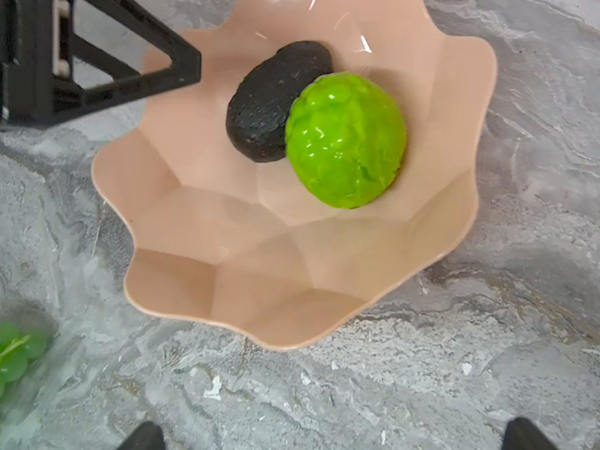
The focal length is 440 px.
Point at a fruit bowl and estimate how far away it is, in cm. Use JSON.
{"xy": [258, 260], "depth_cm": 28.2}
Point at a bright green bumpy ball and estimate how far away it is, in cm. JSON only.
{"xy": [344, 127], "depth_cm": 24.1}
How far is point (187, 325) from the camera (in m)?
0.299
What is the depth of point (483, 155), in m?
0.294
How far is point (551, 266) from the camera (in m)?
0.256
